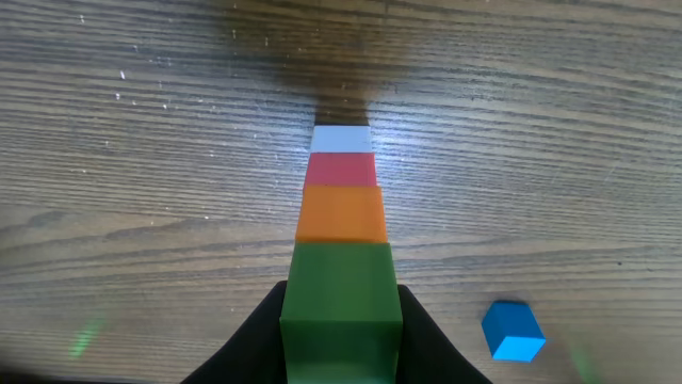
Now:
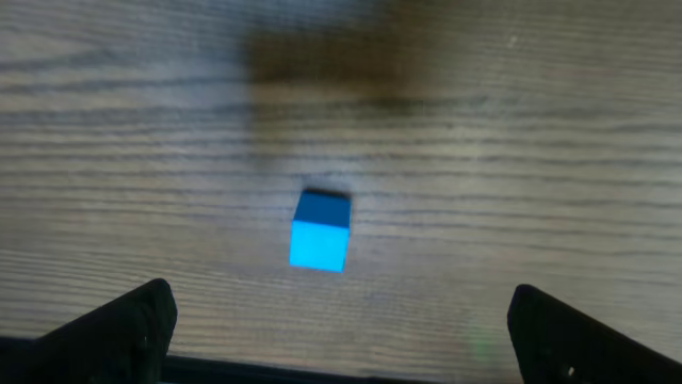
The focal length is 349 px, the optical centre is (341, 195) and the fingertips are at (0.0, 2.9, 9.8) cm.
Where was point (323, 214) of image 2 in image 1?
[516, 321]
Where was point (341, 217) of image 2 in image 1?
[530, 322]
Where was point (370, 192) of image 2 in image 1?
[545, 300]
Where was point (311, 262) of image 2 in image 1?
[509, 357]
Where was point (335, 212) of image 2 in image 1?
[523, 318]
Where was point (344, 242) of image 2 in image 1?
[539, 346]
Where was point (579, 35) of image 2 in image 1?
out of view
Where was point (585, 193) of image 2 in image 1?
out of view
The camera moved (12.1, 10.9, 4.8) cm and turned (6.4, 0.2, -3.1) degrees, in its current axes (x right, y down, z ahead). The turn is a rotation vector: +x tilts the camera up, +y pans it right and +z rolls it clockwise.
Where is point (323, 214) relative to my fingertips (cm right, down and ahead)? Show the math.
Match in image 1: (516, 321)
Lens distortion: small
Corrected for the turn = (516, 321) rotated by (-6.4, -0.2, 3.1) degrees = (515, 377)
Shift in x = 515 - 323 = 192 px
Pixels from centre = 515 - 341 = 174 px
Depth = (focal length × move right - pixels from centre × move ahead) / shift = (349 × 12.1 - 174 × 4.8) / 192 = (4222.9 - 835.2) / 192 = 3387.7 / 192 = 17.6 cm
Right of the camera = (x - centre x) × depth / focal length = (323 - 341) × 17.6 / 349 = -0.9 cm
Down from the camera = (y - centre y) × depth / focal length = (214 - 195) × 17.6 / 349 = 1.0 cm
Offset = (right, down, depth) - fingertips = (-0.9, 1.0, 17.6) - (0.0, 2.9, 9.8) = (-0.9, -1.9, 7.8) cm
Between the fingers? no
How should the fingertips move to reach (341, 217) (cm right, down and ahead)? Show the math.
Match in image 1: (530, 322)
Lens distortion: small
Corrected for the turn = (530, 322) rotated by (-6.4, -0.2, 3.1) degrees = (529, 379)
Shift in x = 529 - 341 = 188 px
Pixels from centre = 529 - 341 = 188 px
Depth = (focal length × move right - pixels from centre × move ahead) / shift = (349 × 12.1 - 188 × 4.8) / 188 = (4222.9 - 902.4) / 188 = 3320.5 / 188 = 17.7 cm
Right of the camera = (x - centre x) × depth / focal length = (341 - 341) × 17.7 / 349 = 0.0 cm
Down from the camera = (y - centre y) × depth / focal length = (217 - 195) × 17.7 / 349 = 1.1 cm
Offset = (right, down, depth) - fingertips = (0.0, 1.1, 17.7) - (0.0, 2.9, 9.8) = (0.0, -1.8, 7.9) cm
Between the fingers? no
